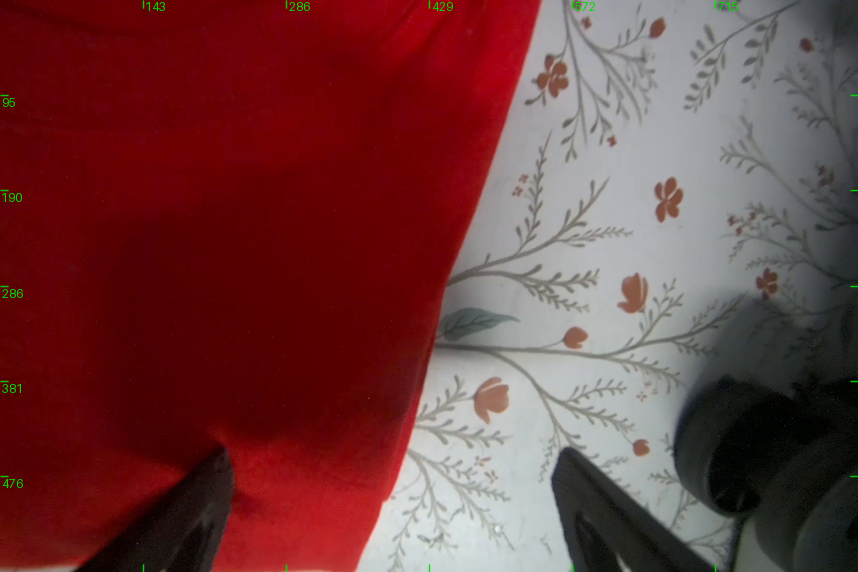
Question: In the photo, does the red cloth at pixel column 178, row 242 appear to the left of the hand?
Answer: yes

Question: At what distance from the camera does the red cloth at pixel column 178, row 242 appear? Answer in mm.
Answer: 80 millimeters

